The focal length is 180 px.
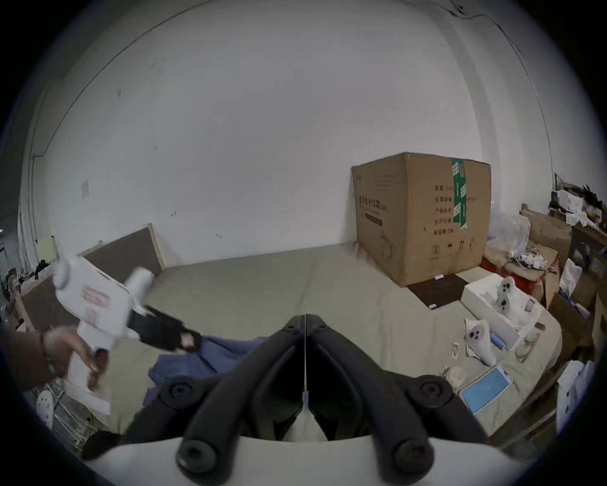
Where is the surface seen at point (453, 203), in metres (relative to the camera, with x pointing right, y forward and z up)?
(0.572, 0.516, 0.150)

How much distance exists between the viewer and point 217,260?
3.834 ft

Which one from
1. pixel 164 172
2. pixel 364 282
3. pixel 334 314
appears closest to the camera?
pixel 334 314

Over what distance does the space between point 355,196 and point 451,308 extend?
2.788 ft

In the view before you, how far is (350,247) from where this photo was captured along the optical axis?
3.591 ft

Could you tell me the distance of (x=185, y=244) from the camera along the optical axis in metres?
1.147

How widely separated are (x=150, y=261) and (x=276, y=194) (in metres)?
1.069

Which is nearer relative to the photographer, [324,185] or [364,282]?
[364,282]

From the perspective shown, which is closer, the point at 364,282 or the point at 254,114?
the point at 364,282

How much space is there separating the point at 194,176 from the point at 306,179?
0.751m

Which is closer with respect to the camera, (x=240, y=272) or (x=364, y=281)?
(x=364, y=281)

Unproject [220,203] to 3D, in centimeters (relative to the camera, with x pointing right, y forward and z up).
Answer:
(-54.0, 107.9, 25.8)

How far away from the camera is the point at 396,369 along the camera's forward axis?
31.1 cm

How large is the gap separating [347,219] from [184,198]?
112.8 centimetres

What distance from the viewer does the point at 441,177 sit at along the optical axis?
49.0cm

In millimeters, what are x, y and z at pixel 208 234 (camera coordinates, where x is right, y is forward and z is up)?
(-659, 1135, 61)

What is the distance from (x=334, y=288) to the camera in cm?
68.6

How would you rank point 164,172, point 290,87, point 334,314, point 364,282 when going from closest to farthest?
1. point 334,314
2. point 364,282
3. point 290,87
4. point 164,172

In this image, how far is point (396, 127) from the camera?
959 mm

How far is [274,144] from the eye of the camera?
988mm

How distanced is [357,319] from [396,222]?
379 millimetres

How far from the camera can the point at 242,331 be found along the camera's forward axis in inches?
19.97

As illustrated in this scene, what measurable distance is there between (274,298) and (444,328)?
1.969 feet
